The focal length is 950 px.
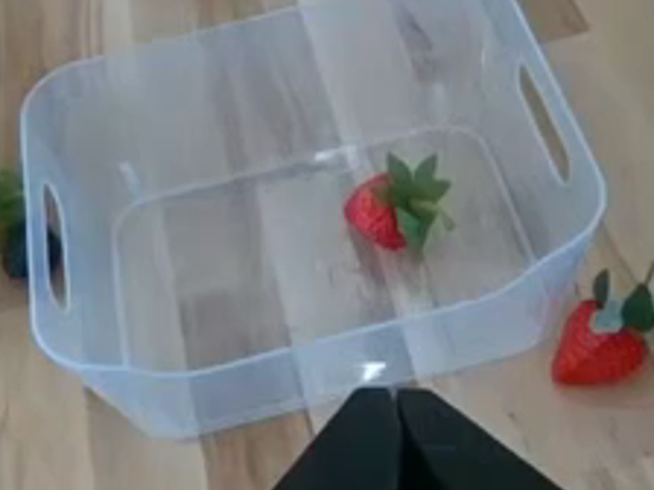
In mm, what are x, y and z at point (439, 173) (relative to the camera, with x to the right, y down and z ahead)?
(49, -31, 418)

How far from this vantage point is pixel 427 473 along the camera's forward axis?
0.277ft

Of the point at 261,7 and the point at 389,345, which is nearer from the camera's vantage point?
the point at 389,345

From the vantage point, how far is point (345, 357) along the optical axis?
13.38 inches

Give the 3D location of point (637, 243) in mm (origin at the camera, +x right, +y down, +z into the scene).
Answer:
(126, 0, 385)

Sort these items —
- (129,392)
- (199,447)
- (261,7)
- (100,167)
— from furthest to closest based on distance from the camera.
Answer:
(261,7)
(100,167)
(199,447)
(129,392)

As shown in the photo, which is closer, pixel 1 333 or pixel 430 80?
pixel 1 333

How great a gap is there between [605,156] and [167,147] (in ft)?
0.652

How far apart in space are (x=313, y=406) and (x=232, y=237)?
8.9 centimetres

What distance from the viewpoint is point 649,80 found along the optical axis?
0.432m

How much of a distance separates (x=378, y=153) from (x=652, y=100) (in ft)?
0.410

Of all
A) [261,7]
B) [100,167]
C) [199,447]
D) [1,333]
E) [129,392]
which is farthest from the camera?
[261,7]

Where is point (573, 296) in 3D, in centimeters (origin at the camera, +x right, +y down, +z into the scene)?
(9.8, 2.0, 37.5)

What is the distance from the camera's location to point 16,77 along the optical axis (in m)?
0.486

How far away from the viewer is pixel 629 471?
1.096ft

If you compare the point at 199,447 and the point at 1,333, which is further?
the point at 1,333

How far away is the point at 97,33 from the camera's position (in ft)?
1.628

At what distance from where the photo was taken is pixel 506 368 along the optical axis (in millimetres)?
363

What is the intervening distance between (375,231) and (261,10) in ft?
0.528

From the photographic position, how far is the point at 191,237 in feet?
1.360

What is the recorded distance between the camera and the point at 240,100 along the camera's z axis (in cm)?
45.5

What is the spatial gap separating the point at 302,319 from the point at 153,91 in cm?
13.7

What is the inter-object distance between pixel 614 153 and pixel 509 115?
0.050 m
